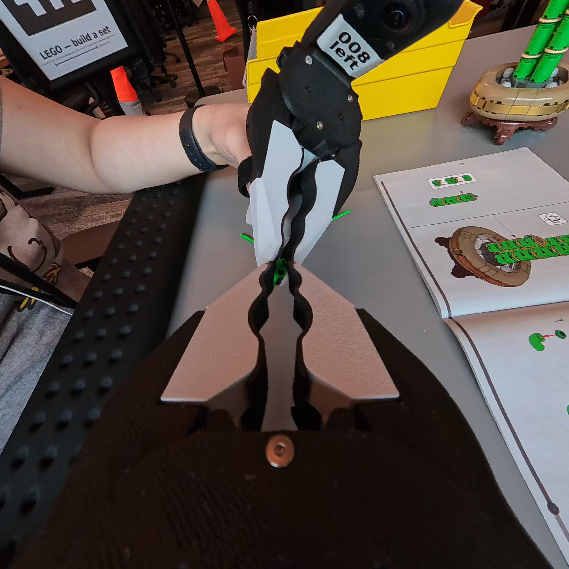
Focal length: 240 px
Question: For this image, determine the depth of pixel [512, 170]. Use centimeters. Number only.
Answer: 26.5

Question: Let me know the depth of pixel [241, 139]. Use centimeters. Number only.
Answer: 19.1

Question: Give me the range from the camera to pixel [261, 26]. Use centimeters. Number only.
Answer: 42.1

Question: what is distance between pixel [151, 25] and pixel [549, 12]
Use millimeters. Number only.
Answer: 3657

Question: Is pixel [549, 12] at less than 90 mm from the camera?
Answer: Nope.

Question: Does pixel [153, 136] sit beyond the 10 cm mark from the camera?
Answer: Yep.

